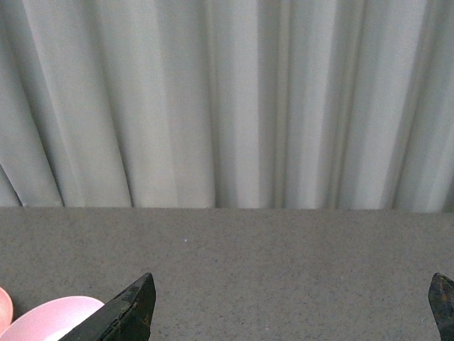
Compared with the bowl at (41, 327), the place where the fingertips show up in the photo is higher.
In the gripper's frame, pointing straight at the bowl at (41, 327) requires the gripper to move down.
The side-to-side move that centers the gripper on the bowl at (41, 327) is 274 mm left.
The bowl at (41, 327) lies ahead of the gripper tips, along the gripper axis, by 202 mm.
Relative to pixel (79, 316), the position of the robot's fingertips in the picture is higher.
